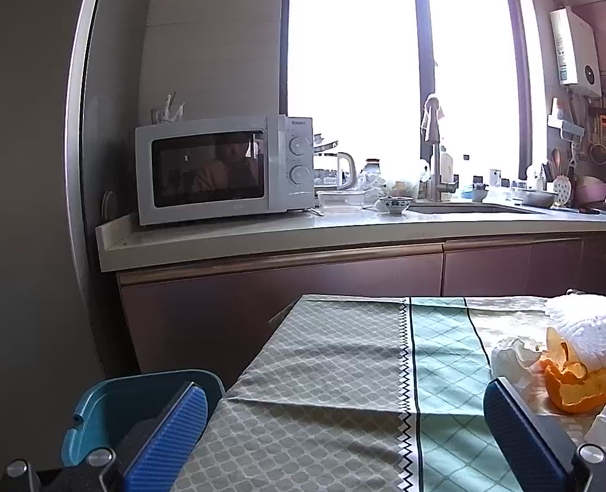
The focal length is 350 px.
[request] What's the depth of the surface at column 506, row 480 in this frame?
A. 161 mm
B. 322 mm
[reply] A
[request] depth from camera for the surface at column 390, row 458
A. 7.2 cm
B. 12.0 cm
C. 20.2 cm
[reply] C
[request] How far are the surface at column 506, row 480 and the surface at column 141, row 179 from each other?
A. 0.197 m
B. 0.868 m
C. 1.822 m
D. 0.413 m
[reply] B
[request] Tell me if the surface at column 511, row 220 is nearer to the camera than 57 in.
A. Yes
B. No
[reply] A
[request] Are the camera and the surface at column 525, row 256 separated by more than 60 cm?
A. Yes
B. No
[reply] A
